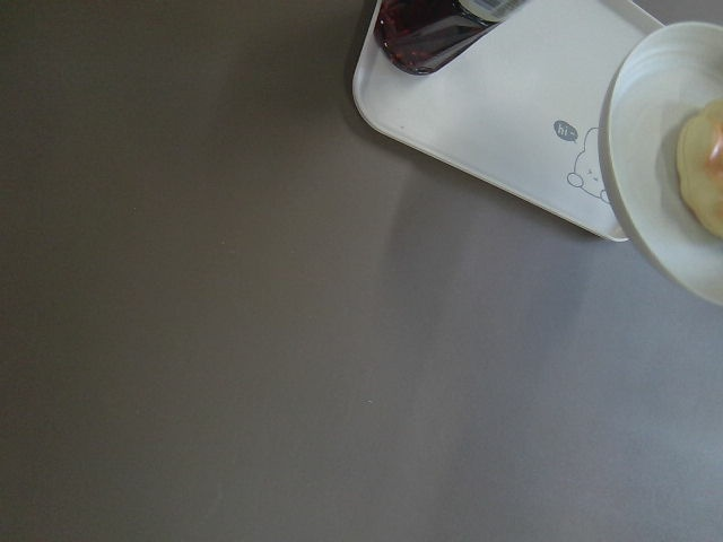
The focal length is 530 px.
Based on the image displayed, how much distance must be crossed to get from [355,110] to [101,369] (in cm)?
25.4

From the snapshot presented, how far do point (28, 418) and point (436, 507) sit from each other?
30.3 centimetres

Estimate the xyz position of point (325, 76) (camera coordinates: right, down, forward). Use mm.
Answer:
(-27, -147, 390)

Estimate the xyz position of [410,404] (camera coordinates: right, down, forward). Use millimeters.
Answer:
(39, 104, 418)

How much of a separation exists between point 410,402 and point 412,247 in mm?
123

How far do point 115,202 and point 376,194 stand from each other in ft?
0.60

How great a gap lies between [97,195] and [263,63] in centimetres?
14.5

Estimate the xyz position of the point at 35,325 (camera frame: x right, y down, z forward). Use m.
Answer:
(-0.199, 0.032, 0.320)

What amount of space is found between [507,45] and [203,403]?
378 millimetres

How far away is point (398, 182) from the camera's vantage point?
41.3 cm

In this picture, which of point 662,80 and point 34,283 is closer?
point 34,283

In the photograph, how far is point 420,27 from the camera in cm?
35.2

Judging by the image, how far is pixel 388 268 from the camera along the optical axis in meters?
0.41

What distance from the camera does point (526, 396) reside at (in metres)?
0.46

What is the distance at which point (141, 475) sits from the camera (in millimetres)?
344

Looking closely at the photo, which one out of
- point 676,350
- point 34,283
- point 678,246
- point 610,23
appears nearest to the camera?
point 34,283

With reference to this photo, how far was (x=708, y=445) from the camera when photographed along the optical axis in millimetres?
554

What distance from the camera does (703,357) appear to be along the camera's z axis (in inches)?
21.61

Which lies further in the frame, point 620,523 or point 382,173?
point 620,523

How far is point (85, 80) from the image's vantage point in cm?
32.9

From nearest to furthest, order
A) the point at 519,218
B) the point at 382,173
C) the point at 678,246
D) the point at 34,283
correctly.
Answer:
the point at 34,283 < the point at 678,246 < the point at 382,173 < the point at 519,218

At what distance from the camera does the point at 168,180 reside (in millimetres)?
349

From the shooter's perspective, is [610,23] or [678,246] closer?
[678,246]
